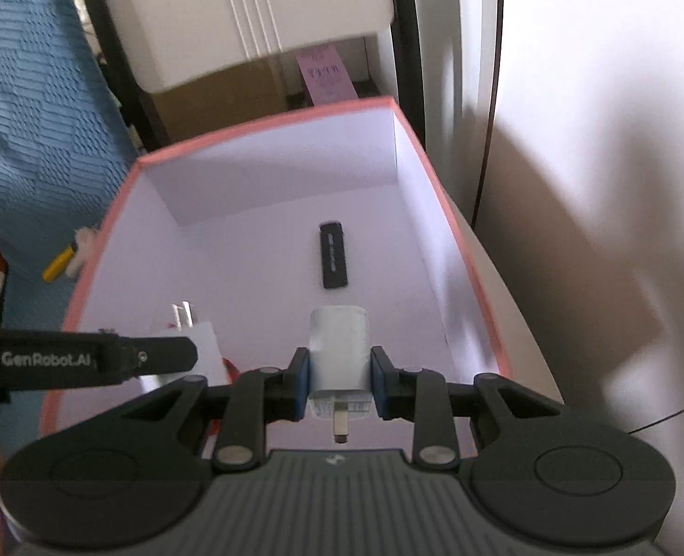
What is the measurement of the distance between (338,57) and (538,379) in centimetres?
125.6

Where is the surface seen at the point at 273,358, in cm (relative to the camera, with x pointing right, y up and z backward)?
(-6.2, -7.3, -30.2)

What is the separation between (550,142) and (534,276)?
0.16 meters

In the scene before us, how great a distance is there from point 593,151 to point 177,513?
31.8 centimetres

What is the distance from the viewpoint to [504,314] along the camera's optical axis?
0.939ft

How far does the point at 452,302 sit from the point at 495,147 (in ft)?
0.78

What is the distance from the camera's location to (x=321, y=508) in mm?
43

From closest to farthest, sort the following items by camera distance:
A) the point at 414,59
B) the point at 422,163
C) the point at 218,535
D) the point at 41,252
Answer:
the point at 218,535 < the point at 422,163 < the point at 414,59 < the point at 41,252

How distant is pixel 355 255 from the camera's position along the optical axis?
353 mm

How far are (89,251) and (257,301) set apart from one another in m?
0.29

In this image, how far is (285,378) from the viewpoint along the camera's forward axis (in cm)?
9.6

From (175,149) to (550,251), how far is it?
0.43 metres

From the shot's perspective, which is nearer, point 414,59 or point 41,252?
point 414,59

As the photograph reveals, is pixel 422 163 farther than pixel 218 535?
Yes

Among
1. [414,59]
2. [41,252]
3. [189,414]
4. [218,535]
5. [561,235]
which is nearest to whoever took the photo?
[218,535]

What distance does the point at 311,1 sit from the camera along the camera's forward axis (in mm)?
268

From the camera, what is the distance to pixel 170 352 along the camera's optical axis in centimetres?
15.0

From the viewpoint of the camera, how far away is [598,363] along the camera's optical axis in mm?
260

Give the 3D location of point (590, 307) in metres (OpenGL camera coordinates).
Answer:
(0.238, -0.031, -0.265)

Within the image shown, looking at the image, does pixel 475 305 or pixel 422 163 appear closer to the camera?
pixel 475 305

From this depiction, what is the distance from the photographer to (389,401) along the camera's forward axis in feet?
0.30

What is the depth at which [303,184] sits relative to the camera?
40.0cm

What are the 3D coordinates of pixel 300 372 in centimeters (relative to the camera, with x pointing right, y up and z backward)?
(-1.3, -2.9, -10.3)
